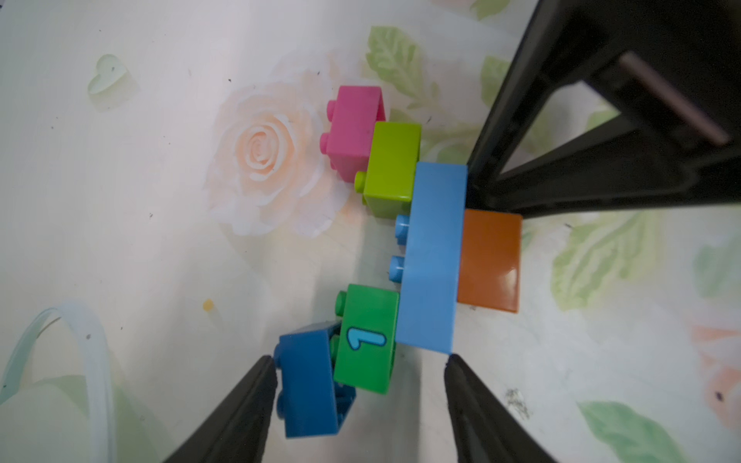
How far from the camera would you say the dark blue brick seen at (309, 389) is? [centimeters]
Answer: 9.4 centimeters
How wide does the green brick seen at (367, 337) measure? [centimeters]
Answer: 2.0 centimeters
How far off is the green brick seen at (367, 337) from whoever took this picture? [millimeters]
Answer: 93 millimeters
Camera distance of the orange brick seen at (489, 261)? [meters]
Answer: 0.091 meters
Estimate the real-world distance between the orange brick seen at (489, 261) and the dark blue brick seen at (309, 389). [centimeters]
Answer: 7.8 centimeters
